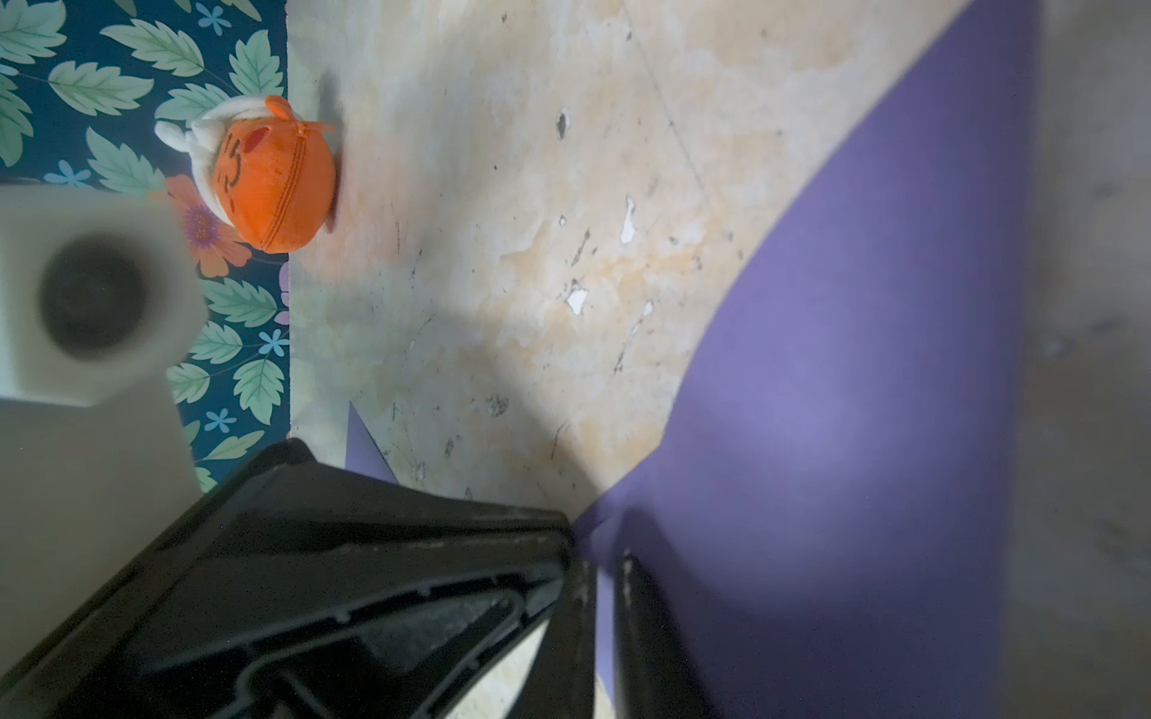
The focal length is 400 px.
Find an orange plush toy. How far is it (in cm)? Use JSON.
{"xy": [261, 156], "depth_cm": 23.7}
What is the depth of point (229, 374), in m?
0.500
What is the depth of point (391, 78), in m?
0.185
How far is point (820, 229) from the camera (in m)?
0.062
